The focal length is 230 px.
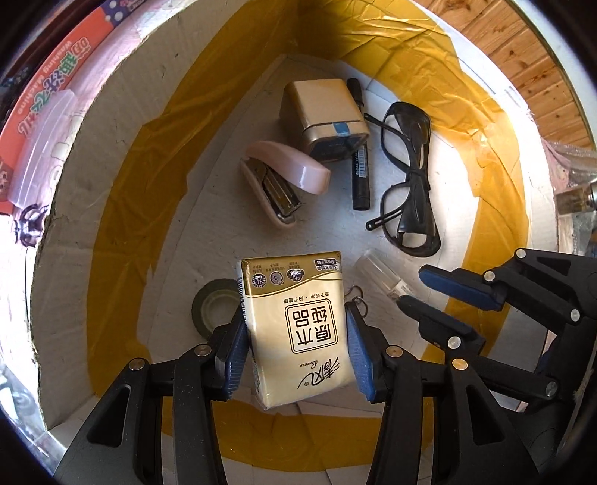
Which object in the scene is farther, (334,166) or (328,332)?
(334,166)

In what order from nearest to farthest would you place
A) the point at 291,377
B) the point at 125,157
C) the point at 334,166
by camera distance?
the point at 125,157 → the point at 291,377 → the point at 334,166

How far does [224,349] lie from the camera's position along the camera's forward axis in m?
0.076

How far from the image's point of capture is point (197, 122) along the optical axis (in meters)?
0.106

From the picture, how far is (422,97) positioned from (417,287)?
0.592 feet

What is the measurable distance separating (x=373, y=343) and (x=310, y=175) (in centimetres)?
9.4

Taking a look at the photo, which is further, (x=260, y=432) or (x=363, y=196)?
(x=363, y=196)

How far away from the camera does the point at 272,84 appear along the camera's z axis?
6.51 inches

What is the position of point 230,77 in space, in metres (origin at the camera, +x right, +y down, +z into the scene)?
(-0.041, -0.106, 0.111)

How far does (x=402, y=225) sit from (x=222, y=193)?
13.5 centimetres

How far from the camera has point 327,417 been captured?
0.141 meters

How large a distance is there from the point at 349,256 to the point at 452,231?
114 millimetres

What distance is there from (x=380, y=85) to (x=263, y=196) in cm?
16.4

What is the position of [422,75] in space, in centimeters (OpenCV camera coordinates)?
(11.2, -15.2, 13.7)

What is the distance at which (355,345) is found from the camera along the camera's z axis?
8.8 cm

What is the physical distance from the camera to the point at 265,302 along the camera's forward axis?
0.097 meters

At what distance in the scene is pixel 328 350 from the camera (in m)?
0.099

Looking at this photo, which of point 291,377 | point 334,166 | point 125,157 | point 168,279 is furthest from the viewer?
point 334,166

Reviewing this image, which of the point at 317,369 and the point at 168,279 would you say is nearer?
the point at 317,369

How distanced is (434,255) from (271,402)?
18.2cm

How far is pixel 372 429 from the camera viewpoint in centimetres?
13.4

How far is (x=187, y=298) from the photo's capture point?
0.146 metres

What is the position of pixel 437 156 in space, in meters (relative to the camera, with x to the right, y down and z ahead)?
(0.147, -0.095, 0.194)
